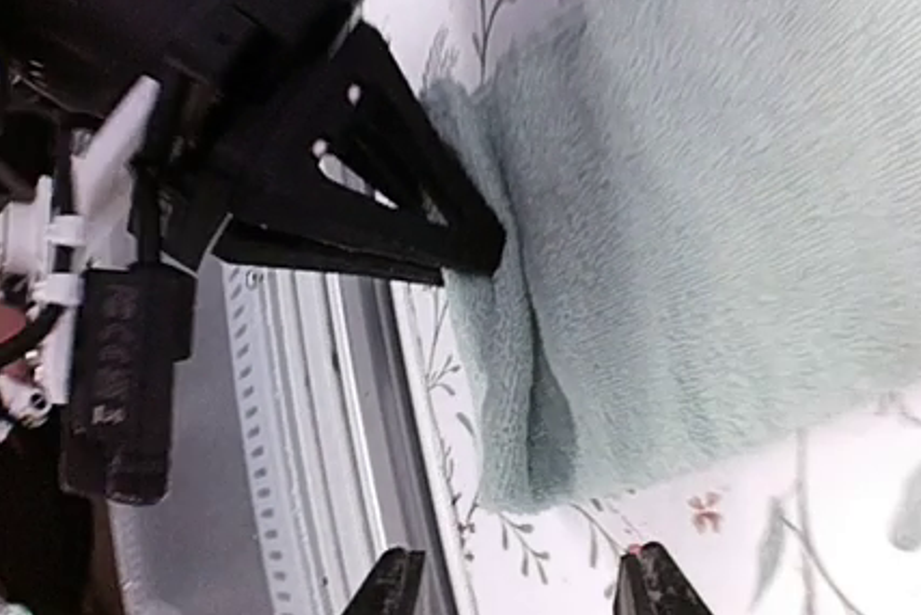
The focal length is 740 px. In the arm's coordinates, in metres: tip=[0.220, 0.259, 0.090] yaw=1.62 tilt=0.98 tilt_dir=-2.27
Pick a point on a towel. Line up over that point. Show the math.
Towel: pixel (865, 113)
Spot straight below the gripper: (800, 466)
Error right in the picture ≈ 0.021 m
Error up in the picture ≈ 0.076 m
Picture right, in the arm's axes = (cos(yaw), sin(yaw)) = (cos(1.62), sin(1.62)) = (-0.049, 0.999)
Picture up, in the arm's axes = (-sin(yaw), cos(yaw)) = (-0.999, -0.049)
Move = error right · picture right + error up · picture up = 0.021 · (-0.049, 0.999) + 0.076 · (-0.999, -0.049) = (-0.077, 0.017) m
Target = tip + move = (0.220, 0.259) + (-0.077, 0.017) = (0.143, 0.276) m
Length of the move = √((-0.077)² + 0.017²) = 0.079 m
Lined up before the move (within 0.02 m)? 0.079 ≥ 0.02, so no
